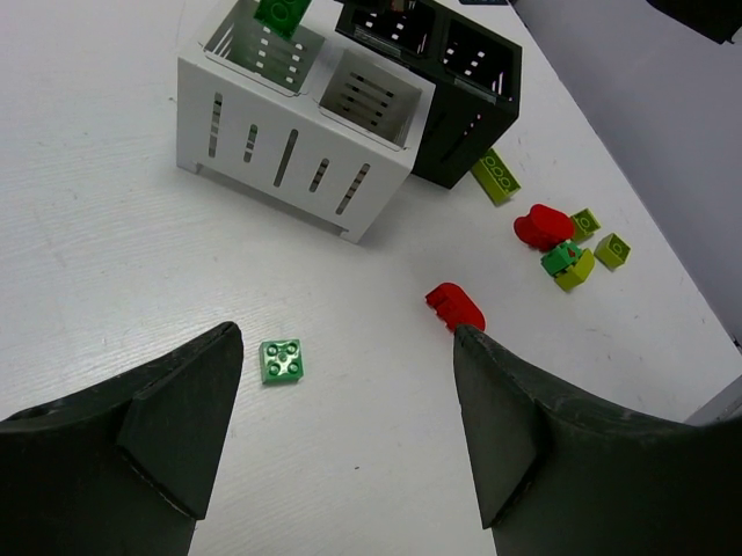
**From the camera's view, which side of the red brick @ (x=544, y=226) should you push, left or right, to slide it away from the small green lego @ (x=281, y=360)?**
left

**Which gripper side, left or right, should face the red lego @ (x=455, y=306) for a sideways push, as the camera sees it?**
right

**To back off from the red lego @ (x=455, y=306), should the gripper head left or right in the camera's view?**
left

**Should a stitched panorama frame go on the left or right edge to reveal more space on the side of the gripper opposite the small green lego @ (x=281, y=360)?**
right

